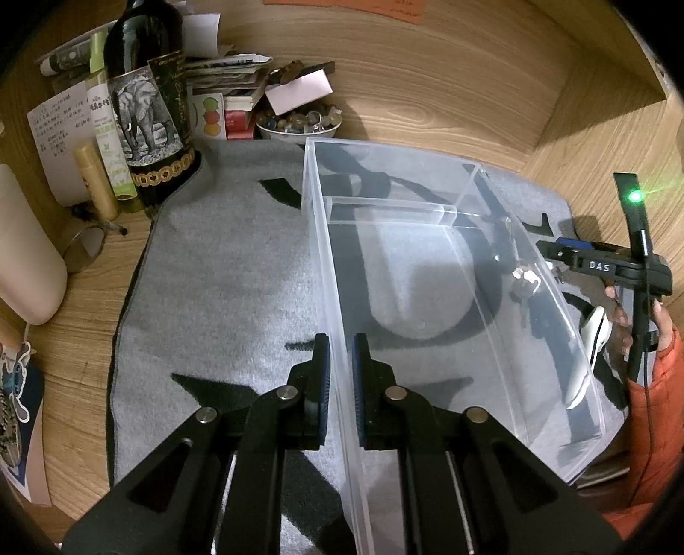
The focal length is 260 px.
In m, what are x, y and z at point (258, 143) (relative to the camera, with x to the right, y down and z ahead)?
(-0.091, -0.144, 0.250)

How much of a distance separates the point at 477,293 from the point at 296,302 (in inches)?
6.23

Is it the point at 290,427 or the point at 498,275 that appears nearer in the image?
the point at 290,427

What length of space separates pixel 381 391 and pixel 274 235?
0.170m

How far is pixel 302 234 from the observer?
222 millimetres

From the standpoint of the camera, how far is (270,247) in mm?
208

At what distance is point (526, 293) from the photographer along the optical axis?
162mm

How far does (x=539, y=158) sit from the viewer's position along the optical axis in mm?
381

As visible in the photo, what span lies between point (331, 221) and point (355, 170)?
5.4 centimetres

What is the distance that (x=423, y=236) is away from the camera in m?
0.246

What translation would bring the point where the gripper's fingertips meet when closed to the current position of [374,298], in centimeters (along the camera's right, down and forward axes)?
(2.4, -1.8, 6.6)

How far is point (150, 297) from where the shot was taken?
0.163 m

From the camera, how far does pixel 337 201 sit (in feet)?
0.744

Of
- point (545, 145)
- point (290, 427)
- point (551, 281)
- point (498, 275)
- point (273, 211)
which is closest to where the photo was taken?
point (290, 427)

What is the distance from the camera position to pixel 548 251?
221mm

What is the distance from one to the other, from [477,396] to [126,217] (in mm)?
379

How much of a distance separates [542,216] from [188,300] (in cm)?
48.8

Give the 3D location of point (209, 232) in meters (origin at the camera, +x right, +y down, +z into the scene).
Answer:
(-0.115, -0.038, 0.206)

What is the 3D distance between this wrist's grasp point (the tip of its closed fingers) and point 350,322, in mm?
52

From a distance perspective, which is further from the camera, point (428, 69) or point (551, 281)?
point (428, 69)

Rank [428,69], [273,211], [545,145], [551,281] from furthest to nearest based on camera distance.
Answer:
[545,145] → [428,69] → [273,211] → [551,281]

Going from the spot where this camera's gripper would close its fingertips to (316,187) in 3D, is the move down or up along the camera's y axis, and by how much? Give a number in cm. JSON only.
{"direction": "up", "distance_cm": 8.7}

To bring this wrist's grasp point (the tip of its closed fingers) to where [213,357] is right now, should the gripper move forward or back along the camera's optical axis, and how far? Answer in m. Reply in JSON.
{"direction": "forward", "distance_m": 0.020}

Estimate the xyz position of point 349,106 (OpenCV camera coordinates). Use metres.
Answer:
(0.011, -0.251, 0.330)

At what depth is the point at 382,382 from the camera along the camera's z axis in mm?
84

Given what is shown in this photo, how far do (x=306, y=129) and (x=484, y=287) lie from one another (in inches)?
9.79

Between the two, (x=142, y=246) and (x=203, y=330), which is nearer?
(x=203, y=330)
